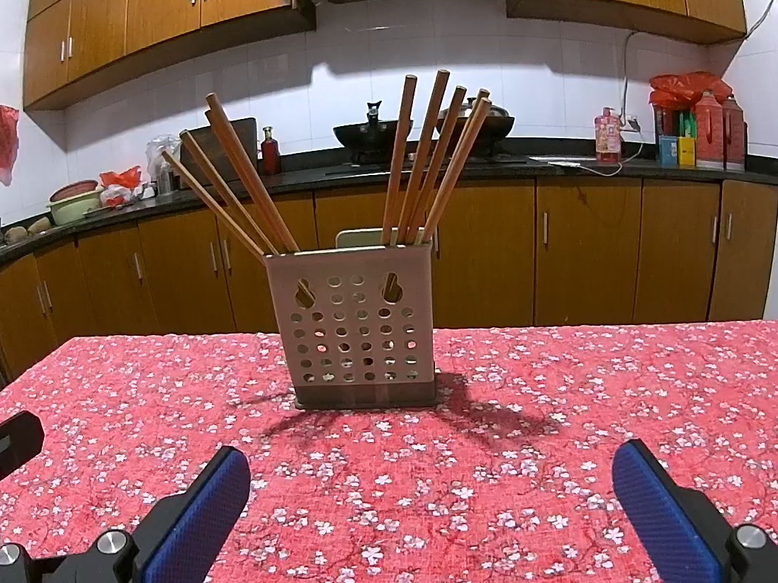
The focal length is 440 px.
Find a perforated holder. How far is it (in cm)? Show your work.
Pixel: (352, 310)
Edge pixels: (279, 331), (431, 324)
Size in pixels = √((431 - 279)² + (331 - 324)²) = 152 px
True size ≈ 12.7 cm
Distance = focal length · true size / size in pixels = 440 · 12.7 / 152 = 36.8 cm
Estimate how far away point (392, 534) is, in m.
0.24
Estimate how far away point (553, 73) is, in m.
1.76
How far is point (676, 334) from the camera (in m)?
0.49
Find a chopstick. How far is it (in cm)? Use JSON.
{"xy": [391, 195], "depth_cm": 29.5}
